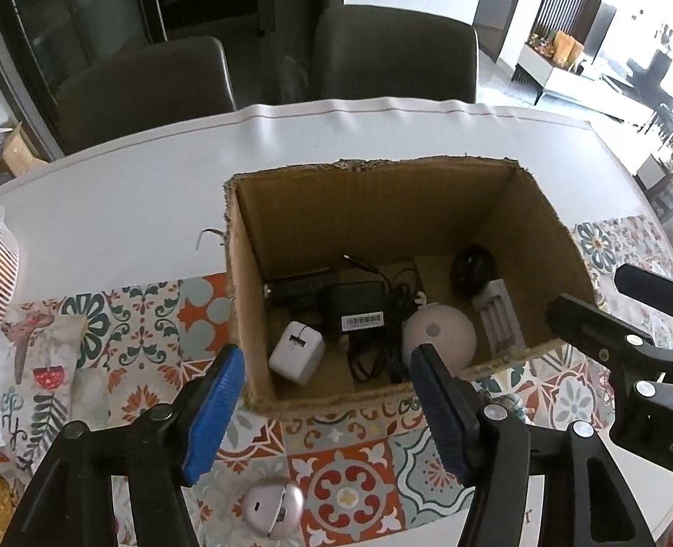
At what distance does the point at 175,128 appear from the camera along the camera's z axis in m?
0.44

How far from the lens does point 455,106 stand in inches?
19.92

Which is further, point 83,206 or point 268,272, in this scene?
point 83,206

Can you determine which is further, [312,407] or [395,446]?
[395,446]

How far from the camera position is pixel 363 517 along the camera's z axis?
233 millimetres

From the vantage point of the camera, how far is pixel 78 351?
26.9 cm

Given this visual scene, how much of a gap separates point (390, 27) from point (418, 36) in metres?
0.07

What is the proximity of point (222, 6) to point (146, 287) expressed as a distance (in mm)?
3107

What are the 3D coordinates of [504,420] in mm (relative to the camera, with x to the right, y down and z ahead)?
(43, 37, 67)

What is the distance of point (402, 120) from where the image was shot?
1.558 ft

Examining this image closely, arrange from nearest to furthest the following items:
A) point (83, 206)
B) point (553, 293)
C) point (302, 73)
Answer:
1. point (553, 293)
2. point (83, 206)
3. point (302, 73)

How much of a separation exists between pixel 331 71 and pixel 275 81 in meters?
1.03

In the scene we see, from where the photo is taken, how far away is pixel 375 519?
232 millimetres

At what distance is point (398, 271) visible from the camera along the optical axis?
0.33 meters

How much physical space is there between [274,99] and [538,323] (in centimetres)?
166.8

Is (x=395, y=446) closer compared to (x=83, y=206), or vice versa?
(x=395, y=446)

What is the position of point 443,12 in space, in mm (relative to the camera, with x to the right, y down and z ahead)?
(471, -1116, 992)

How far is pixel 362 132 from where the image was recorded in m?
0.45

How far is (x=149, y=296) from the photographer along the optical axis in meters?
0.32

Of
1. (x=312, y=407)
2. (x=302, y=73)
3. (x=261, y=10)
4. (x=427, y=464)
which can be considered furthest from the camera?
(x=302, y=73)

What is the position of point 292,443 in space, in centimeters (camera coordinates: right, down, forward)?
(-3.9, 15.5, 26.2)

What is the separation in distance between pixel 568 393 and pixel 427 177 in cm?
30.3

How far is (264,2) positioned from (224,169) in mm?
1248
